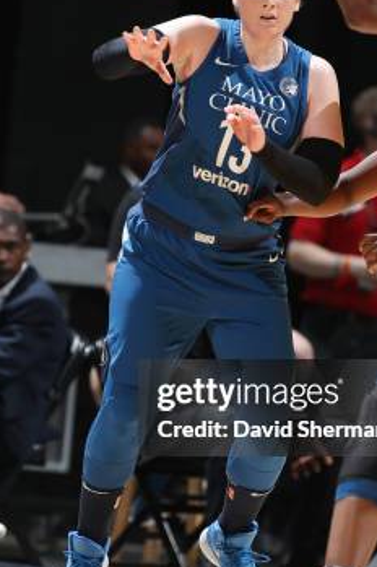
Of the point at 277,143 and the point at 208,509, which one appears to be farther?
the point at 208,509

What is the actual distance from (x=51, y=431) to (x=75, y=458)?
3.91 m

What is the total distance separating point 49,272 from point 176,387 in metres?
8.64

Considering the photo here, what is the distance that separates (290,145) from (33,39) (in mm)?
16605

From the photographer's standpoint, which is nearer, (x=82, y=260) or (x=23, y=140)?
(x=82, y=260)

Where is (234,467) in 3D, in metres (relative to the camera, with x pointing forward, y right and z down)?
(10.74, 0.14, 0.55)

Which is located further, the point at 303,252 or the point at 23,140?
the point at 23,140

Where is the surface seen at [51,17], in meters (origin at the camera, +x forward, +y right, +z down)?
(26.92, -1.02, -1.99)

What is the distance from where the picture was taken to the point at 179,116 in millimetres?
10464

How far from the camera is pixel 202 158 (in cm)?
1035

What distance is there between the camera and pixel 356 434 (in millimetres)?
8291

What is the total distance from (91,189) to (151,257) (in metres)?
9.35

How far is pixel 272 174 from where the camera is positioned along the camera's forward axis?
384 inches

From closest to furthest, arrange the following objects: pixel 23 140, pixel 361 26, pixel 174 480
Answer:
pixel 361 26 < pixel 174 480 < pixel 23 140

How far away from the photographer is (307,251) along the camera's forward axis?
1618 cm

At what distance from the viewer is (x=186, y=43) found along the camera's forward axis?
10321 millimetres

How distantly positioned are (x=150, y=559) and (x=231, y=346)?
23.5ft

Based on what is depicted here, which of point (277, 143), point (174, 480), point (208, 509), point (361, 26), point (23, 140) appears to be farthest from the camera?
point (23, 140)

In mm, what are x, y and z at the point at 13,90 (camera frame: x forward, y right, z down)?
(26948, -1304, -1444)

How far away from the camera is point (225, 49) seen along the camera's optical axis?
34.3 feet

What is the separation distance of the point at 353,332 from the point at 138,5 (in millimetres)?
11058

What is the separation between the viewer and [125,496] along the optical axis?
1605 centimetres

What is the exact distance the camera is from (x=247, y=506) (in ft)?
35.4
